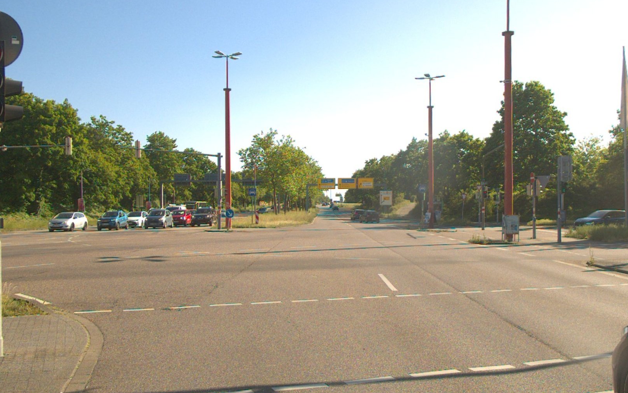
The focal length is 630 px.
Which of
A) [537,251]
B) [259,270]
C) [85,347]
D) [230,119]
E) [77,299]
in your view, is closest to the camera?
[85,347]

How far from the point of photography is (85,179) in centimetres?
7402

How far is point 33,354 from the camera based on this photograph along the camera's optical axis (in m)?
6.81

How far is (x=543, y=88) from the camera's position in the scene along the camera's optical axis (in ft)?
217

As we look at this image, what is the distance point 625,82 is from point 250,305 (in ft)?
104

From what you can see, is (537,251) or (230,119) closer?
(537,251)

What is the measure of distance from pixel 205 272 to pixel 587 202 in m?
60.6

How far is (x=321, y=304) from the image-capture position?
10.4 metres

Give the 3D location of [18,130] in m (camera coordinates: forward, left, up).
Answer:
(62.53, 29.06, 6.21)

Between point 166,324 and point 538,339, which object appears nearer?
point 538,339

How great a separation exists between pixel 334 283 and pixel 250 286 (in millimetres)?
1823

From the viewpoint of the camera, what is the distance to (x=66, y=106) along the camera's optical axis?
6586 centimetres

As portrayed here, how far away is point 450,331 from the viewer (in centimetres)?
812

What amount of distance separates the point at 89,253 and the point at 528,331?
17.8 m

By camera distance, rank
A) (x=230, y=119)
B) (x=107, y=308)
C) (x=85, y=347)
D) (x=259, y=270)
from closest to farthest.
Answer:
(x=85, y=347) → (x=107, y=308) → (x=259, y=270) → (x=230, y=119)

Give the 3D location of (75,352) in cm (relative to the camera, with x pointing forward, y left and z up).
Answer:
(699, 265, -165)

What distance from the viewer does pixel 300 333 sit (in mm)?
8015

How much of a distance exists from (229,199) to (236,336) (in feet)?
134

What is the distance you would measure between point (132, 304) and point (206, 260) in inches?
321

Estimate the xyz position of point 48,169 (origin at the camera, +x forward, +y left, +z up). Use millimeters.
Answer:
(69564, 29079, 2763)

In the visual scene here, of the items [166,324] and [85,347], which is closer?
[85,347]

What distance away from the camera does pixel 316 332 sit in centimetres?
813

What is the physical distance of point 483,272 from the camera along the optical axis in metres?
15.6
